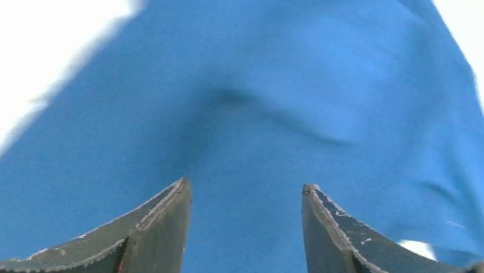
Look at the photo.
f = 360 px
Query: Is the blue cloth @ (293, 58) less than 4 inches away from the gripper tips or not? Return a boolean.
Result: false
